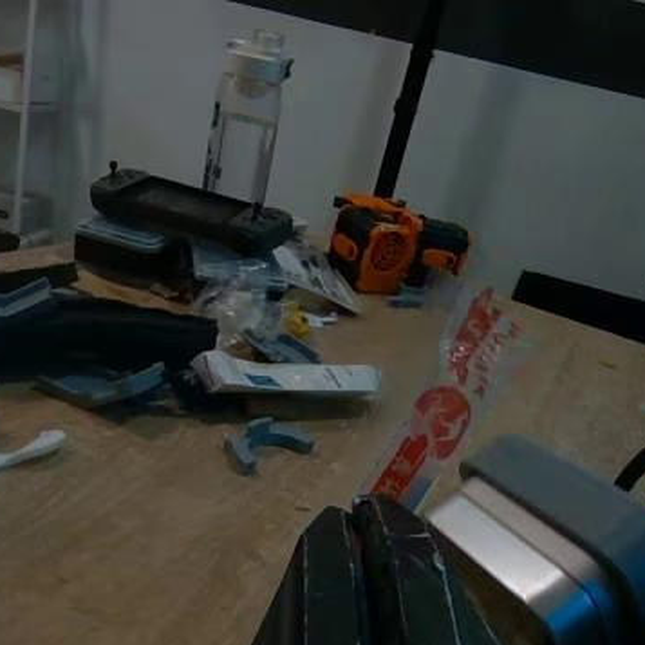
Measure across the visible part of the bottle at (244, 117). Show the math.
True size ≈ 6.9 cm
Endpoints: (215, 112), (277, 124)
Apparent size = √((277 − 215)² + (124 − 112)²) = 63 px
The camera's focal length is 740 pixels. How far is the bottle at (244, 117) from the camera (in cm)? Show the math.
Depth = focal length × true size / apparent size = 740 × 6.9 / 63 = 81.0 cm
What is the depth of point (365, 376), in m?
0.577
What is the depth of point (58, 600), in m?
0.328
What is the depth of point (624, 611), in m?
0.131
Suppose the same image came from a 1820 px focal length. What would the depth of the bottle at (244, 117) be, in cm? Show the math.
Depth = focal length × true size / apparent size = 1820 × 6.9 / 63 = 199.3 cm
